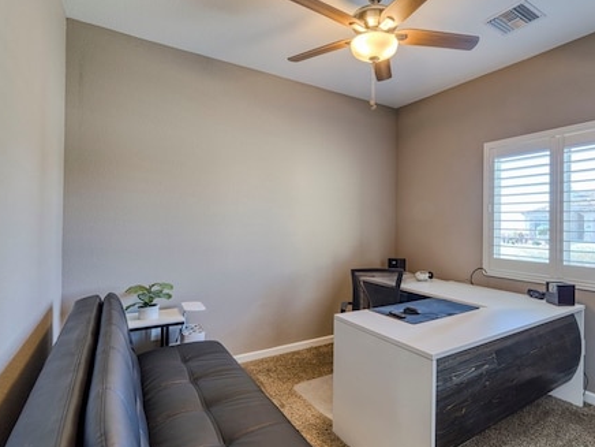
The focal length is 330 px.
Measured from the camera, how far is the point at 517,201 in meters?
2.67

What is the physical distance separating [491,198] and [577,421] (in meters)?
1.77

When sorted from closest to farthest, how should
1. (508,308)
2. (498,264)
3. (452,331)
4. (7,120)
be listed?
1. (7,120)
2. (452,331)
3. (508,308)
4. (498,264)

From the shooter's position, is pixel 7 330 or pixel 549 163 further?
pixel 549 163

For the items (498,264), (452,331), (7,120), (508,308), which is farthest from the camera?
(498,264)

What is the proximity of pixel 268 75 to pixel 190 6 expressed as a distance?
103 centimetres

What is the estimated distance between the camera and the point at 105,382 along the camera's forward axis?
1.03 m

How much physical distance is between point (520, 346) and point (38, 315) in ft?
8.23

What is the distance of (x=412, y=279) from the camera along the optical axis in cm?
331

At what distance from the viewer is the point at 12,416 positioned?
1.31 meters

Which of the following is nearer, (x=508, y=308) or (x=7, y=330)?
(x=7, y=330)

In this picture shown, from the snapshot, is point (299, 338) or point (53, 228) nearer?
point (53, 228)

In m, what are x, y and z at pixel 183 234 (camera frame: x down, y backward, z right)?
(0.09, -2.93, -0.92)

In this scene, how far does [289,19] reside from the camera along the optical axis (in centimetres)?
233

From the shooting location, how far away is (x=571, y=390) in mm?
2221

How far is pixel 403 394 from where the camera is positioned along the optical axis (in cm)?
153

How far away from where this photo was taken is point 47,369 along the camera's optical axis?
1174 mm

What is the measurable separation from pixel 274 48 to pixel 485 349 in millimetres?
2626

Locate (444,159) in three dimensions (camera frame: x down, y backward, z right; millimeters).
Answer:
(-682, -3365, 1577)

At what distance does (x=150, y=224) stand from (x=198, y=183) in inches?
19.7

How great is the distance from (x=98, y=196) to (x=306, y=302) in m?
2.03

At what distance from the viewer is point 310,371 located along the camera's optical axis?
115 inches

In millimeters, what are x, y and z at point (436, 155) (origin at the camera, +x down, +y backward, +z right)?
(-745, -3466, 1531)
